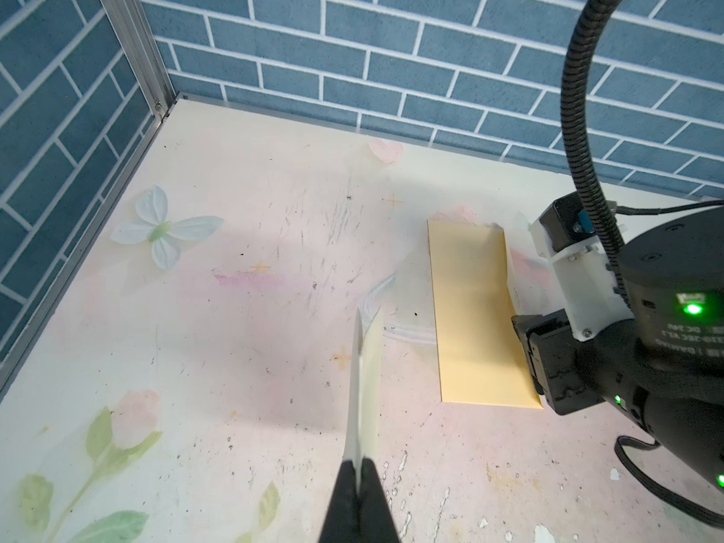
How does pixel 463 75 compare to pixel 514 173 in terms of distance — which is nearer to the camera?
pixel 463 75

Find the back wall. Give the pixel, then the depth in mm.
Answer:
[448,70], 447 mm

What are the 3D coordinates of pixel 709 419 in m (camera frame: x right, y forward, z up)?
(0.163, 0.141, -0.065)

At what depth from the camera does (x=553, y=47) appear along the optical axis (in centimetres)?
41.4

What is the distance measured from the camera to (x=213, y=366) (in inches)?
11.43

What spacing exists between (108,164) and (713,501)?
0.796m

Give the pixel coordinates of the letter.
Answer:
[367,375]

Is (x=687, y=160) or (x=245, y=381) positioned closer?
(x=245, y=381)

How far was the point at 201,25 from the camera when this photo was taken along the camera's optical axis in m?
0.434

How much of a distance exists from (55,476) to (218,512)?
137 mm

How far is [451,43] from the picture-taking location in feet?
1.386

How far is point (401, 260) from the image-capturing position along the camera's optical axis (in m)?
0.382

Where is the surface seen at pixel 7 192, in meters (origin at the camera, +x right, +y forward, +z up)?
(-0.352, 0.300, 0.074)

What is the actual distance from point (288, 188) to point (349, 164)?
0.097m

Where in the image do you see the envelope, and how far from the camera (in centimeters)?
(472, 320), 35.5 centimeters

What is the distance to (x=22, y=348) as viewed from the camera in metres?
0.288

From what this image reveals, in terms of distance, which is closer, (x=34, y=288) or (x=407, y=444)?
(x=407, y=444)

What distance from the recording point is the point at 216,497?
23.8 centimetres

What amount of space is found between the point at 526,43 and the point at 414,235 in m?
0.265

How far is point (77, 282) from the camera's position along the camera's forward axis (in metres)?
0.313
